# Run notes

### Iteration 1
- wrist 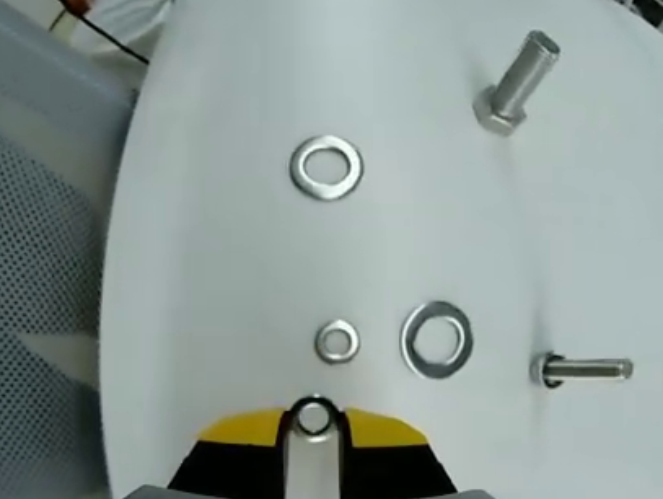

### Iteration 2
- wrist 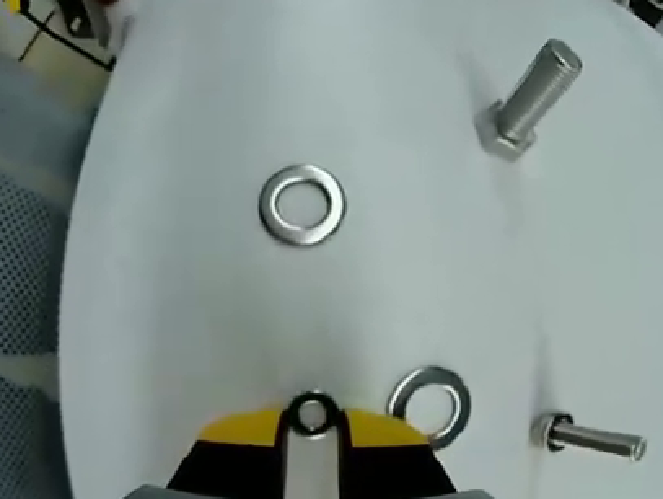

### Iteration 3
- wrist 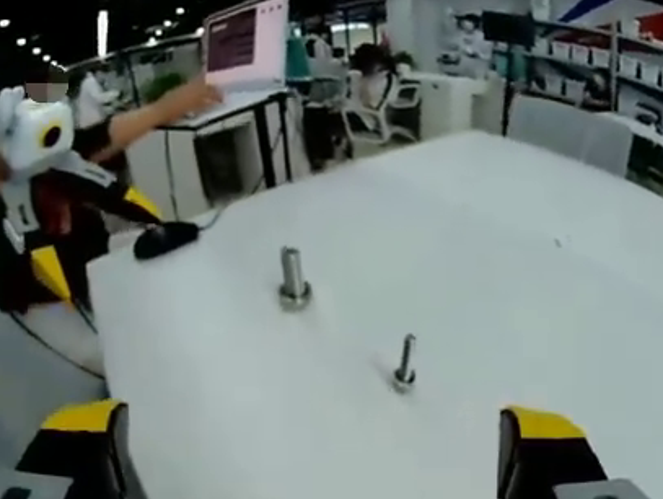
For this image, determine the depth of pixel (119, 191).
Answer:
around 30.2 centimeters
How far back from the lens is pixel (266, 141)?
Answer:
around 94.8 centimeters
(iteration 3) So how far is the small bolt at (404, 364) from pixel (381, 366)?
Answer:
around 4.0 centimeters
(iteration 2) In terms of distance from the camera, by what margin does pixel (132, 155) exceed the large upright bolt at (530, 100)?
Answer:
around 2.1 centimeters
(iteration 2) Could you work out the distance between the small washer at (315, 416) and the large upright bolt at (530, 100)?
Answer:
around 16.2 centimeters
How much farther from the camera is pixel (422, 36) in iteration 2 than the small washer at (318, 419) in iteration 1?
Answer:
6.1 centimeters
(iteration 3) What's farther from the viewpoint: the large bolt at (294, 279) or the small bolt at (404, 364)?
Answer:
the large bolt
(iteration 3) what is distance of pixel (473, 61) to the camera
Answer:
around 343.1 centimeters
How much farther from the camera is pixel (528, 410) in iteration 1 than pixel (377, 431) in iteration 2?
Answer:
5.0 centimeters
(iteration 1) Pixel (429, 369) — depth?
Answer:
around 14.4 centimeters
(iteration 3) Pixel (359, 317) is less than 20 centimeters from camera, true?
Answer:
no
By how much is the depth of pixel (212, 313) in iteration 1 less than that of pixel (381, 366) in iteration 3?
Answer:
14.7 centimeters
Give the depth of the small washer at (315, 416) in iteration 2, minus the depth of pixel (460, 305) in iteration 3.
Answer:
-23.6 centimeters
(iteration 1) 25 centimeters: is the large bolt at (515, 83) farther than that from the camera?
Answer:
no
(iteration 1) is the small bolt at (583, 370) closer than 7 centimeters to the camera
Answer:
no
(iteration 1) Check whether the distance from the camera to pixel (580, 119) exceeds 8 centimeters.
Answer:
yes
